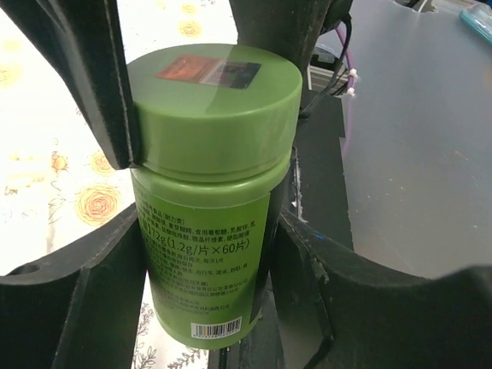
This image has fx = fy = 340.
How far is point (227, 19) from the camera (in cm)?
45.5
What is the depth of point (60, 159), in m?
0.298
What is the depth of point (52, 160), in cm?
29.5
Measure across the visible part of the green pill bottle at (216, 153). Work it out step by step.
Actual size ≈ 10.9 cm
Opposite edges: (214, 43), (222, 347)
Apparent size = √((222 - 214)² + (347 - 43)²) = 304 px
